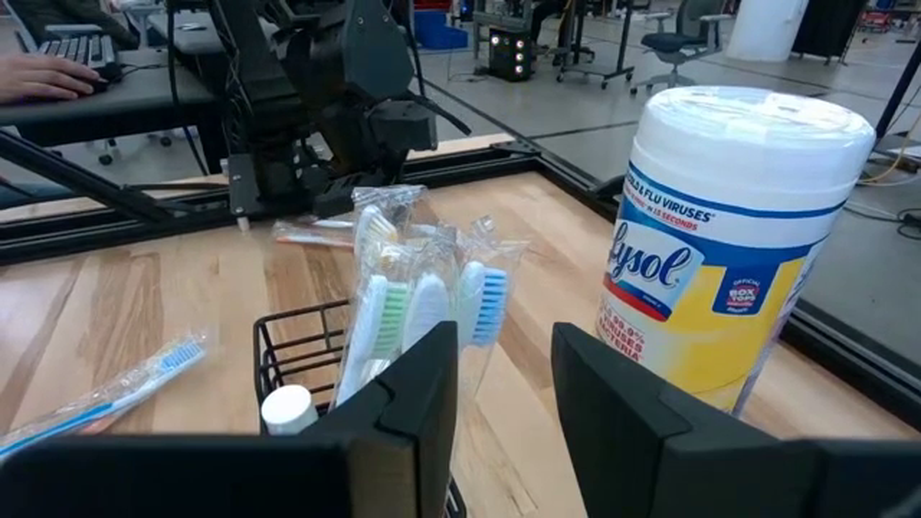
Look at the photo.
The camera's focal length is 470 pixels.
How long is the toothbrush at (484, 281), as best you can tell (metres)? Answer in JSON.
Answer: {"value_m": 0.029}
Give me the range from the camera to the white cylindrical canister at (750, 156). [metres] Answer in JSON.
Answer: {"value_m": 0.204}
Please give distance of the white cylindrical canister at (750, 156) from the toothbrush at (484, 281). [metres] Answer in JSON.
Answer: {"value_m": 0.140}
